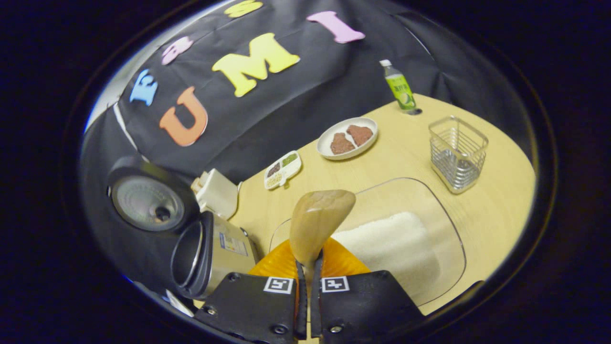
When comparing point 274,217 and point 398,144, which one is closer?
point 398,144

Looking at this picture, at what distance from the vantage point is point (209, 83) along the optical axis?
486mm

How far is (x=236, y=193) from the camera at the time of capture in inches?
23.97

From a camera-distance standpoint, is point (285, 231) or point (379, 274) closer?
point (379, 274)

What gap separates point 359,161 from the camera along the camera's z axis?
14.72 inches

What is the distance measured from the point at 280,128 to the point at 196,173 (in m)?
0.57

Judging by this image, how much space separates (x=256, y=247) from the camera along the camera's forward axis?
1.141 ft

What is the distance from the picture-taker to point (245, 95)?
55.8cm

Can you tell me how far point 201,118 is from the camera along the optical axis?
0.57 m

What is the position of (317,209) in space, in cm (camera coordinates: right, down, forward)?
(0.5, 2.1, 7.8)

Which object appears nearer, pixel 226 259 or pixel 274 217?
pixel 226 259

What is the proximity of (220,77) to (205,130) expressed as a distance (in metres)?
0.31

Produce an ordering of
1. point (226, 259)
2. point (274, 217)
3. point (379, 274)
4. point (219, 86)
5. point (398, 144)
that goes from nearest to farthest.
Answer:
point (379, 274) → point (226, 259) → point (398, 144) → point (274, 217) → point (219, 86)

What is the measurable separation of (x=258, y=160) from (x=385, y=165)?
0.61 meters

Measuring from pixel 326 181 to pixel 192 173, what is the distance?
0.79m

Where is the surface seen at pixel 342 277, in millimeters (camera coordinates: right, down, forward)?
(20, 63, 64)

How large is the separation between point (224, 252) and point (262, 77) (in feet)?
2.33

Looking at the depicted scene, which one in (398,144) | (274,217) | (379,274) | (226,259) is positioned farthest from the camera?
(274,217)

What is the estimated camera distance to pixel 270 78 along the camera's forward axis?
526 mm

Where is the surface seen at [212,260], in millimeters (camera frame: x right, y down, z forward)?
(-138, 142, 157)

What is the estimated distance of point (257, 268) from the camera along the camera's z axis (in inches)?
3.19

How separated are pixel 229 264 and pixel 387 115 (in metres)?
0.62

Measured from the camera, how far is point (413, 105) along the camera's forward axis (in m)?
0.34
